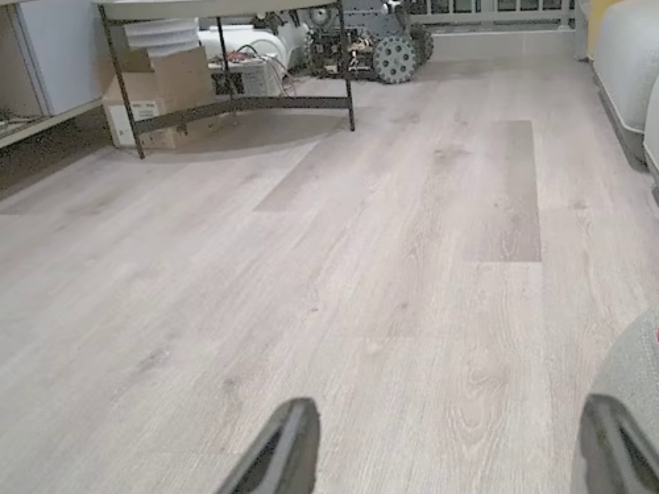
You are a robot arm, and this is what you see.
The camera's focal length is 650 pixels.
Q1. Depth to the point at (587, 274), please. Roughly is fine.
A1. 1.3 m

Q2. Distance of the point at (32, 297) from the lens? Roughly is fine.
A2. 1.5 m

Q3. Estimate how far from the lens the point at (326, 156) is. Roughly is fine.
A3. 2.2 m

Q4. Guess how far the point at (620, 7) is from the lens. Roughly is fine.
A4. 2.4 m

